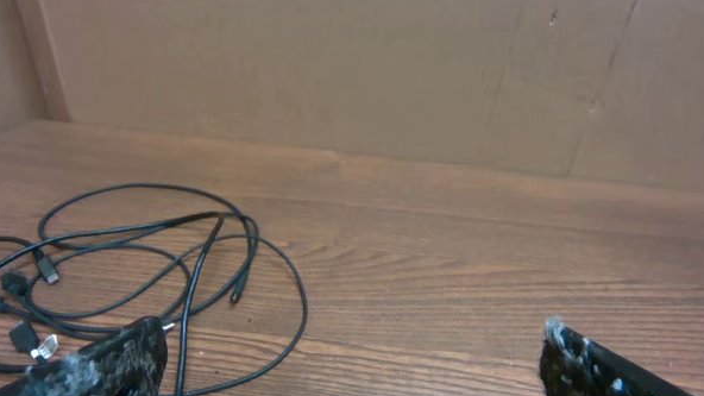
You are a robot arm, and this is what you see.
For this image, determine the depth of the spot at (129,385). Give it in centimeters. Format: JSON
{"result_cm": 8.1}
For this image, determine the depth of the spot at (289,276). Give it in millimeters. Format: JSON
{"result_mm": 358}
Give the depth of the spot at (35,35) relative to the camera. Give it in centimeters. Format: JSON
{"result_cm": 58.0}
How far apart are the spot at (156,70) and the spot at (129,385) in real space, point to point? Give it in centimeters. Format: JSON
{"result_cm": 61.1}
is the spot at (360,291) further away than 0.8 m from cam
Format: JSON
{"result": false}
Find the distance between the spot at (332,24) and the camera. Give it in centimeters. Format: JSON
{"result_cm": 53.8}
